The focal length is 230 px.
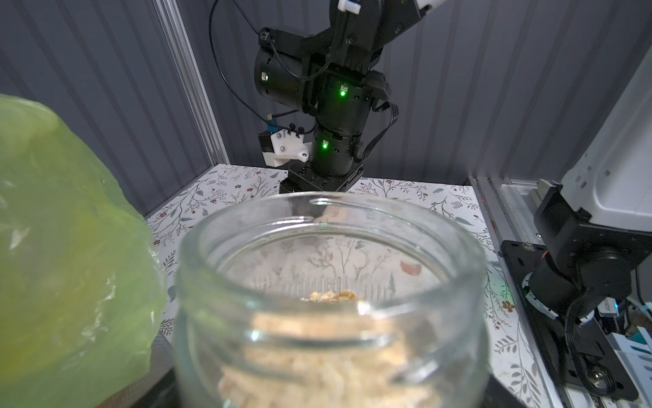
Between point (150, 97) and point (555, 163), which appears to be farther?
point (150, 97)

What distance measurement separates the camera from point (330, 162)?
0.266 meters

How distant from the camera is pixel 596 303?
25.1cm

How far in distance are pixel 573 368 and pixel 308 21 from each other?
25.51 inches

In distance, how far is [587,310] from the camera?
0.262 m

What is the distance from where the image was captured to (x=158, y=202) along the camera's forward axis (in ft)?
1.916

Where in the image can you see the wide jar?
(331, 254)

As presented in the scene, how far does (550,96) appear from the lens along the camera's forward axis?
0.437 metres

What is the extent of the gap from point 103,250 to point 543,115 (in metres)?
0.680

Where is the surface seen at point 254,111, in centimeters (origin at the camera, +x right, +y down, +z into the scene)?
(-19.3, -23.1, 61.5)

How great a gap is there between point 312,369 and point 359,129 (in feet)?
0.715

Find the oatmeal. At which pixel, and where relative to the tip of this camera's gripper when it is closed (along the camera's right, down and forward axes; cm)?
(318, 368), offset (-0.2, -1.4, -4.1)

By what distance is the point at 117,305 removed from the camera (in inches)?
5.36

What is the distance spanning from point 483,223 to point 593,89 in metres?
0.296

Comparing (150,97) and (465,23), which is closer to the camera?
(465,23)

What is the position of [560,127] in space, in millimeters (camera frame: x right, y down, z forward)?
(474, -144, 460)

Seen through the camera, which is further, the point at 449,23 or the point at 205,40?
the point at 205,40

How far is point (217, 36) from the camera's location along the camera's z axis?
0.546 metres

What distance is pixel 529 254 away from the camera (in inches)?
14.47
